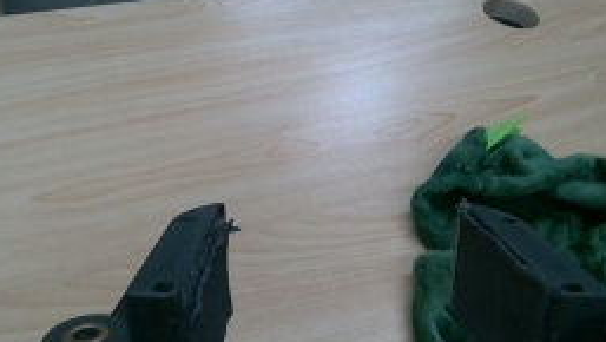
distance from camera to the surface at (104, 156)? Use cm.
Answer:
Somewhere near 28.0 cm.
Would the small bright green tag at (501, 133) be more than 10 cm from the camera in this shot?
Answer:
Yes.
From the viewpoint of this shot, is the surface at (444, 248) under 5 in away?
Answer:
No.
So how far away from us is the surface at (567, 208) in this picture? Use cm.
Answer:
26.9 cm from the camera.
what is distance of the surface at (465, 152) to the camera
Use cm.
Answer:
The depth is 27.7 cm.
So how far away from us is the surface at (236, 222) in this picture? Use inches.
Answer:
It's roughly 10.1 in from the lens.
